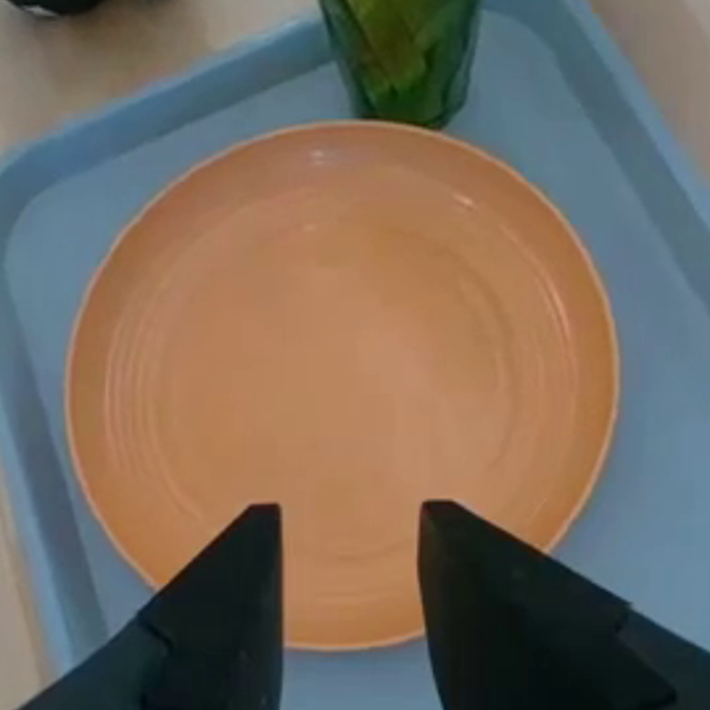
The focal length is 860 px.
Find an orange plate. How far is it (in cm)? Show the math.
Location: (347, 362)
Opposite edges: (108, 534), (569, 226)
Size in pixels = √((569 - 108)² + (534 - 226)²) = 554 px
Real size ≈ 24.9 cm
Depth = focal length · real size / size in pixels = 860 · 24.9 / 554 = 38.7 cm
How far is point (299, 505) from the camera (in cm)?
39.4
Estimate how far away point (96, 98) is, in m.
0.499
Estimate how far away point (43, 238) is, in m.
0.474
